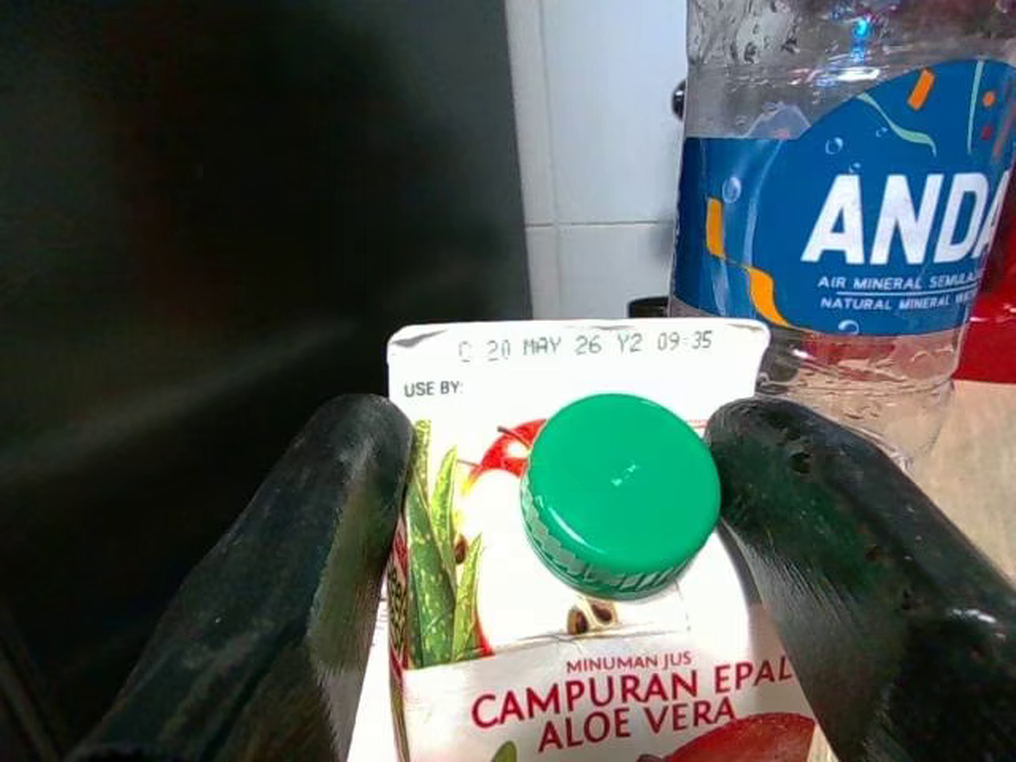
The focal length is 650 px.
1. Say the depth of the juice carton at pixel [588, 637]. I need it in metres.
0.091 metres
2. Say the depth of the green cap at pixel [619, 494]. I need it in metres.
0.089 metres
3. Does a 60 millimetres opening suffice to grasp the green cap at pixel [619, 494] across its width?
yes
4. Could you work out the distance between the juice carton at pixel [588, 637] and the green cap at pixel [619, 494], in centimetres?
2.1 centimetres
